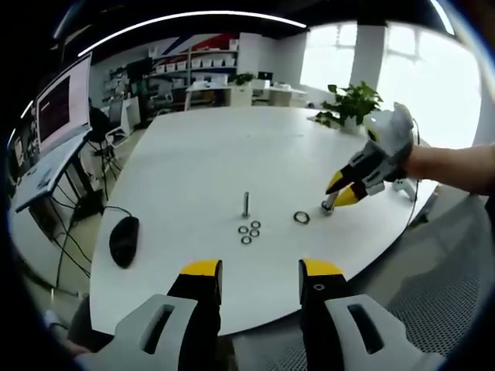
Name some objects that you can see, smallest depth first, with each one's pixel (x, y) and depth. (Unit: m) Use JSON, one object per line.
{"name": "white desk", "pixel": [243, 188], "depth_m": 0.397}
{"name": "green potted plant", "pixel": [350, 107], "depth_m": 0.750}
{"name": "white desk", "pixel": [237, 96], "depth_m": 2.636}
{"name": "green potted plant", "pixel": [240, 79], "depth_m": 2.843}

